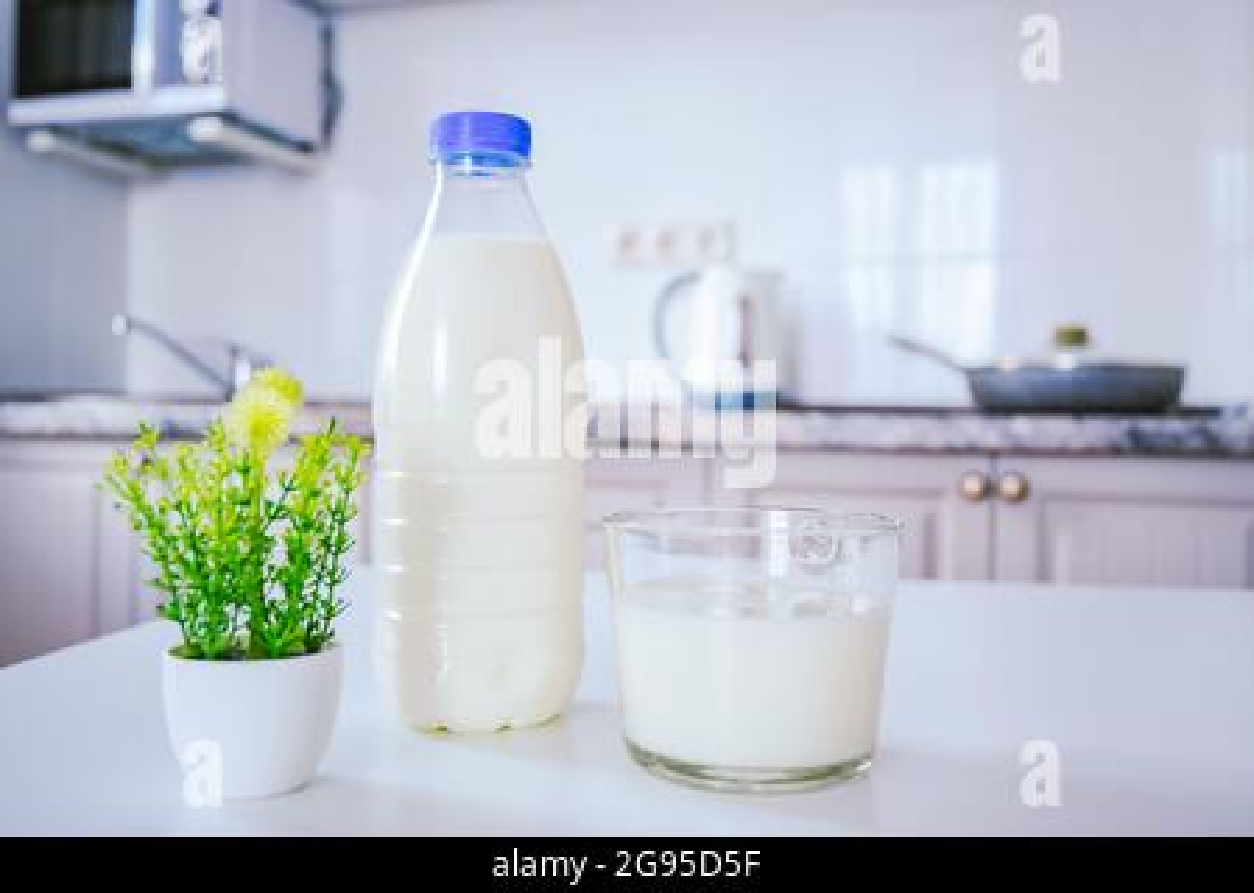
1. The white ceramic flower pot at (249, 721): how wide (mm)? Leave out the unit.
64
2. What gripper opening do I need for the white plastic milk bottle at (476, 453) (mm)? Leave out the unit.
87
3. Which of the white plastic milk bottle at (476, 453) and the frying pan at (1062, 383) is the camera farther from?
frying pan
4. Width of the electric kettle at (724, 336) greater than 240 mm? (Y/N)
N.
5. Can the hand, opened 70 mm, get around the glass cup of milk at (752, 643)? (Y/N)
N.
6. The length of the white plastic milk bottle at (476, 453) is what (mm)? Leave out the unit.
265
